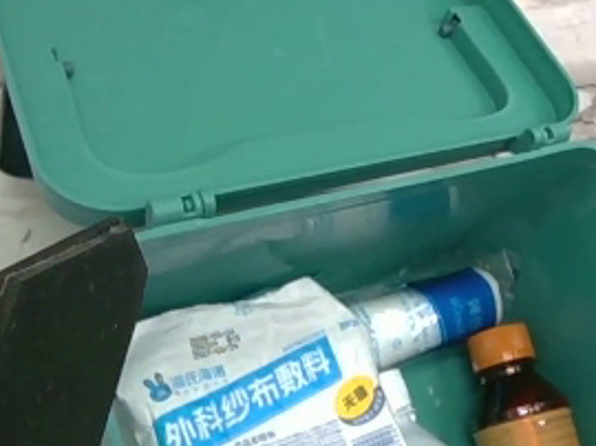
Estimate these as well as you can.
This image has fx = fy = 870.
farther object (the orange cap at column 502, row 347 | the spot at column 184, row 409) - The orange cap at column 502, row 347.
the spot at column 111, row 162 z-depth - 11.6 inches.
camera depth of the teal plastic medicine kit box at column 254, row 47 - 13.6 inches.
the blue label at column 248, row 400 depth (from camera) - 11.8 inches.
